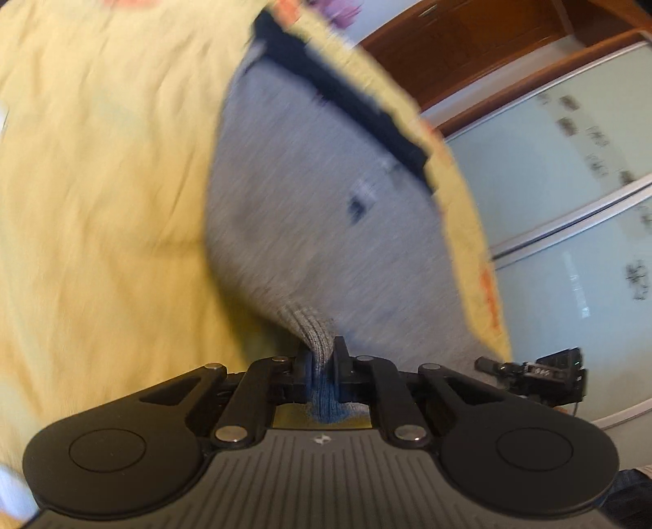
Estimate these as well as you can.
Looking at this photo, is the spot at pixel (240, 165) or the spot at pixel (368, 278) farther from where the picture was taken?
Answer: the spot at pixel (368, 278)
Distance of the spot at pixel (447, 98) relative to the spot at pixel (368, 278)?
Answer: 111.2 inches
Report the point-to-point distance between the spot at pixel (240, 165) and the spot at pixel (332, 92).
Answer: 9.6 inches
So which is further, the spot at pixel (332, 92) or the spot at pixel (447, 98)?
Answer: the spot at pixel (447, 98)
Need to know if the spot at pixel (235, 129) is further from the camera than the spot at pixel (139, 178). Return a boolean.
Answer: true
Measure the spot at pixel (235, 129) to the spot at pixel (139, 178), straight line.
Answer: 3.9 inches
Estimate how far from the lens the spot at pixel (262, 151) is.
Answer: 9.2 inches
